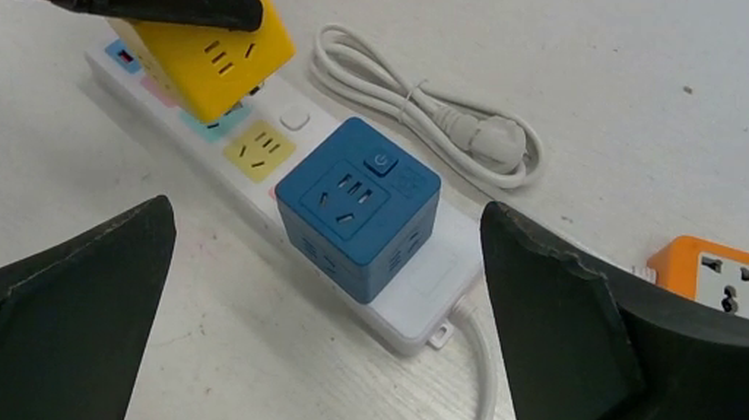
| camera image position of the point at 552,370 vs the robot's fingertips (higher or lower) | lower |
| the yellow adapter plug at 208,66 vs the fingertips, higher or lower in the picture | higher |
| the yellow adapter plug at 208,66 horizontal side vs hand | left |
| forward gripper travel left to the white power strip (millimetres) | 40 |
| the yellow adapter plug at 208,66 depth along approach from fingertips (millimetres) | 107 |
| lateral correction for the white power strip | right |
